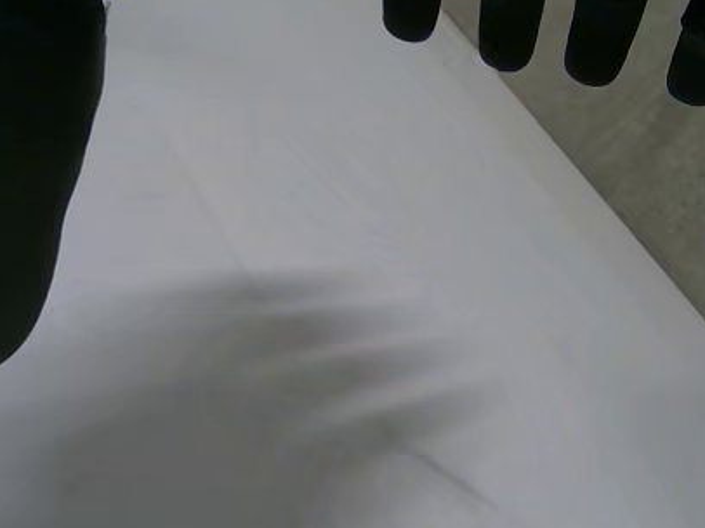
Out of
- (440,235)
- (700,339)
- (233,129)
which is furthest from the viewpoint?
(700,339)

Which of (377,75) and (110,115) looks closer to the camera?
(110,115)

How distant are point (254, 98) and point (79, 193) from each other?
0.14m

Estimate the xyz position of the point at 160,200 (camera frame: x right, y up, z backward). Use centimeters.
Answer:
(-6.9, 2.3, -25.2)

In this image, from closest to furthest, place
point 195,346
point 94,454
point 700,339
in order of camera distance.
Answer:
point 94,454 < point 195,346 < point 700,339

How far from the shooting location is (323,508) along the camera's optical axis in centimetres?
20.0

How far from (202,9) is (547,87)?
47.4cm

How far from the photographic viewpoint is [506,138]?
0.61 meters

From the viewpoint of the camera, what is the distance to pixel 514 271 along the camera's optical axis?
0.41 m

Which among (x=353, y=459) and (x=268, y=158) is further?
(x=268, y=158)

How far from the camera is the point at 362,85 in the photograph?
0.46 m

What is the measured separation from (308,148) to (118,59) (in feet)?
0.31

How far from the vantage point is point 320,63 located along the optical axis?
43.7cm

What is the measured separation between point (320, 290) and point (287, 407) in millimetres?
65

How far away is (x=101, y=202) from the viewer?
0.764 feet

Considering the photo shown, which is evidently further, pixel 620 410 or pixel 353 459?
pixel 620 410

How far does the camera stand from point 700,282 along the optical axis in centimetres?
65.1

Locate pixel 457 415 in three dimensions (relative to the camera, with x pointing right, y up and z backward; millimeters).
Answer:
(43, -62, -273)

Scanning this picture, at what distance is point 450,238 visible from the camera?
382mm

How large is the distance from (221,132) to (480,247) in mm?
167

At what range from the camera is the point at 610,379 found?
0.39 metres

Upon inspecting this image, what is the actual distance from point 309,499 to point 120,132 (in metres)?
0.15

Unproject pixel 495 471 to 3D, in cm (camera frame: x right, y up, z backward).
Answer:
(5.6, -8.2, -26.3)
